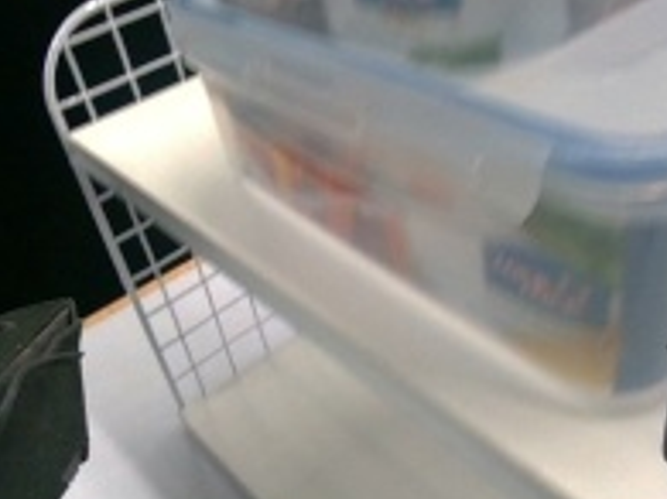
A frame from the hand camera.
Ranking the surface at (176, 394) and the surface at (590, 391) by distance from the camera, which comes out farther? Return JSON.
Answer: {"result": "surface at (176, 394)"}
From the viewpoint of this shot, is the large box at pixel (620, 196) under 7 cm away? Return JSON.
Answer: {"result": false}
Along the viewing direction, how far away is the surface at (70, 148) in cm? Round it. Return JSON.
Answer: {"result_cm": 36}
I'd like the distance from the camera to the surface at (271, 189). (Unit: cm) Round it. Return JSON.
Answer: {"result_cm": 26}
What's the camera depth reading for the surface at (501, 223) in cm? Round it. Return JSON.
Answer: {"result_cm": 15}
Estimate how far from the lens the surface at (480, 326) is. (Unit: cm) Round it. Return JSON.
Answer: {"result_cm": 18}
